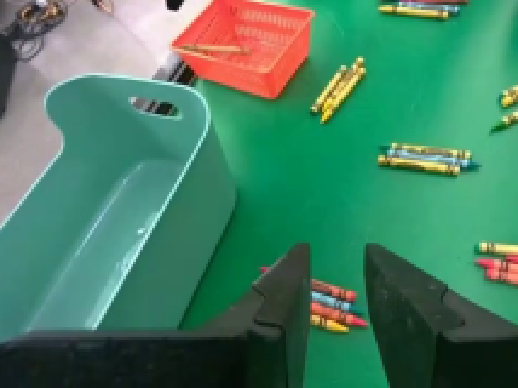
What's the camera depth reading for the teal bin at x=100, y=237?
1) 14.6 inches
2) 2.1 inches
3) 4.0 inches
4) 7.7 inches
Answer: 1
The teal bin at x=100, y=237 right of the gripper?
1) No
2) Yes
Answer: 1
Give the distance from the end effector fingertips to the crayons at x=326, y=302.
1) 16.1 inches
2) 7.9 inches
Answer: 2
